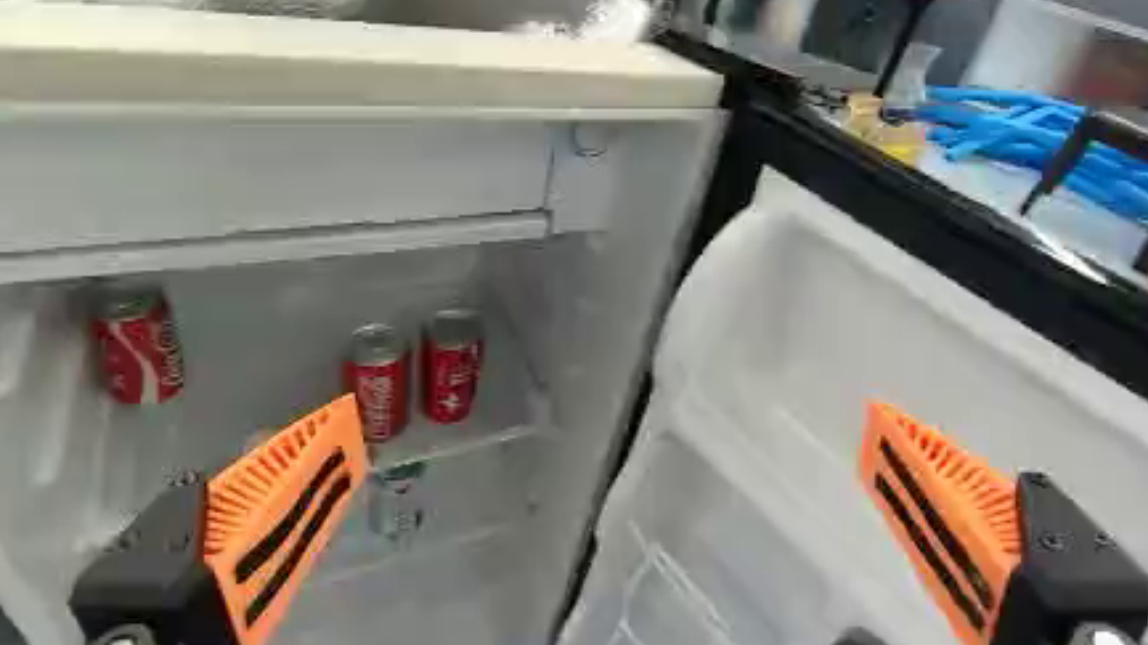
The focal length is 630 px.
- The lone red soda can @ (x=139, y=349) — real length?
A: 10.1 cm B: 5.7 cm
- A
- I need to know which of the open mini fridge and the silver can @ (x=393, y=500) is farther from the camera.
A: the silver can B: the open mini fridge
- A
